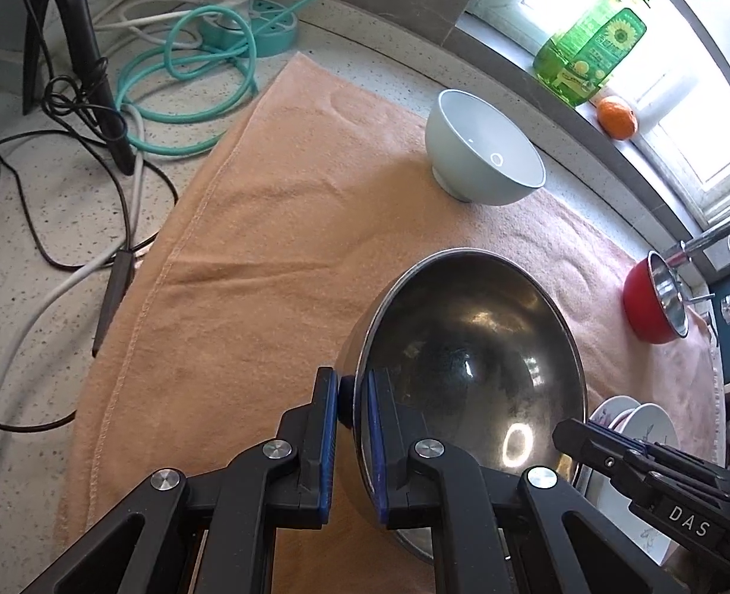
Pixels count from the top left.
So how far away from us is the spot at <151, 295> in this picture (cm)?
17.2 cm
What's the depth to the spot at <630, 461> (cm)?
12.6 cm
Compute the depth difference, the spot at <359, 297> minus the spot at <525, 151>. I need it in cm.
-6.6 cm
